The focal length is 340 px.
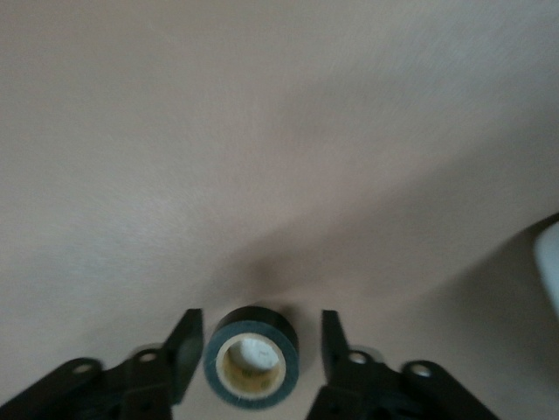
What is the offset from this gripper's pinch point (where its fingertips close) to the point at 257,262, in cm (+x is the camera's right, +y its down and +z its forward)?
(-0.4, -3.5, 2.5)

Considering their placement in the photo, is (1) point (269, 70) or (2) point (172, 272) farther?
(2) point (172, 272)

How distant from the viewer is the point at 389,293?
18.8cm

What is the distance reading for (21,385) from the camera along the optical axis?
0.211 meters

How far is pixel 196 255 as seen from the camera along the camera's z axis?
191mm

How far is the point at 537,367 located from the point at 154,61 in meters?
0.269

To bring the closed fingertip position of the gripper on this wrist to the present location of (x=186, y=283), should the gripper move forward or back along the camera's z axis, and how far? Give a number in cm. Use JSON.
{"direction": "forward", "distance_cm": 3.0}

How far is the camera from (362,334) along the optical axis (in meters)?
0.194

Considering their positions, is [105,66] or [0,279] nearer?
[105,66]

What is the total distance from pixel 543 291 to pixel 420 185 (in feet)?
0.299

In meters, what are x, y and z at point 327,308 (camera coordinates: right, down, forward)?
(0.026, 0.054, 0.192)

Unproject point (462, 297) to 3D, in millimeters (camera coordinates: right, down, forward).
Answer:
(100, 46, 186)

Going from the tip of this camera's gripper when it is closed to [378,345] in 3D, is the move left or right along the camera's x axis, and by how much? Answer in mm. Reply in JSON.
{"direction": "right", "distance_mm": 66}

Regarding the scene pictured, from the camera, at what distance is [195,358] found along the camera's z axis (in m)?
0.147

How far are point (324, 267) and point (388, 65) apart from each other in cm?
11.0

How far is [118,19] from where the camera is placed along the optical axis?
0.172 m

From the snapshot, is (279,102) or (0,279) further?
(0,279)

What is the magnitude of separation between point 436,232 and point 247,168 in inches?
4.20

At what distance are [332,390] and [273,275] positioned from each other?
10.2 centimetres

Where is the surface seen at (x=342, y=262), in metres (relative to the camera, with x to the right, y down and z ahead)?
(0.033, 0.027, 0.187)

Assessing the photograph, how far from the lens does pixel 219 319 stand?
0.197 m

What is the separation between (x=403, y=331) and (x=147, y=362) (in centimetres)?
14.0

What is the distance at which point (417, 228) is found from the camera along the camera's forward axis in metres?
0.181

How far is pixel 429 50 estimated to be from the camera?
0.547 feet

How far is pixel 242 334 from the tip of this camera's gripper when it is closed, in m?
0.017
